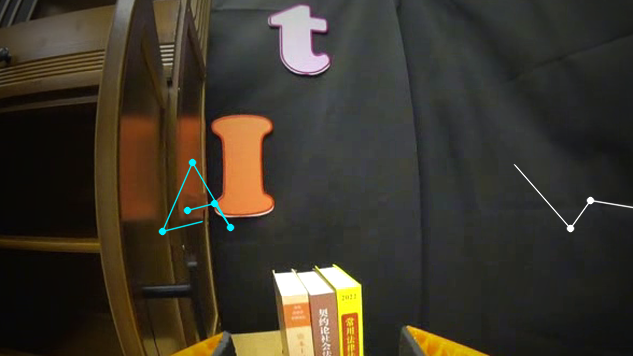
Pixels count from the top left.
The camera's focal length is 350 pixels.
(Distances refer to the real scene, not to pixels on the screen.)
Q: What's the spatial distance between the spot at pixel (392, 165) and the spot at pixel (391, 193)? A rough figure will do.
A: Around 10 cm.
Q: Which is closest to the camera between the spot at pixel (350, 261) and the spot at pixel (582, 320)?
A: The spot at pixel (582, 320) is closer to the camera.
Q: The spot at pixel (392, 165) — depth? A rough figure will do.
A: Close to 105 cm.
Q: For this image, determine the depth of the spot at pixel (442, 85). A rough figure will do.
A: Close to 101 cm.
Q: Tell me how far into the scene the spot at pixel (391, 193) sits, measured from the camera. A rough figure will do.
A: Somewhere near 104 cm.
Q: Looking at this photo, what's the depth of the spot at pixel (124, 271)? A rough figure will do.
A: 13 cm from the camera.
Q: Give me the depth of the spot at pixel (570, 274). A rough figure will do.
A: Roughly 58 cm from the viewpoint.
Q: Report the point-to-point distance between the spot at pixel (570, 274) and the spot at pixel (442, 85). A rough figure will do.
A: It comes to 74 cm.
